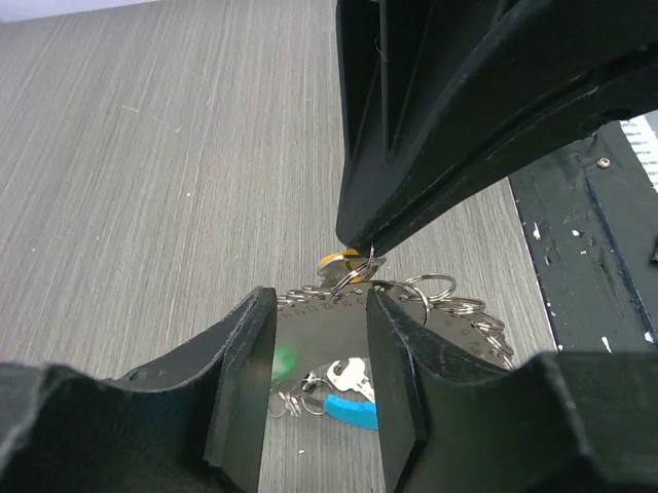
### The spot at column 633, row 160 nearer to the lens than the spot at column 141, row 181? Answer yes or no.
yes

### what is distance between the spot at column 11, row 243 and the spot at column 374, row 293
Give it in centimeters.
40

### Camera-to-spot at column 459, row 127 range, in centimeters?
8

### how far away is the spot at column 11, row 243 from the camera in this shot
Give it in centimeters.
38

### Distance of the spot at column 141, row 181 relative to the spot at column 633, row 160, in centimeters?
45

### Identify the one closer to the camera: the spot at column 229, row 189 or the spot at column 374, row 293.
spot at column 374, row 293

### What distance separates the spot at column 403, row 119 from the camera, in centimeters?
10

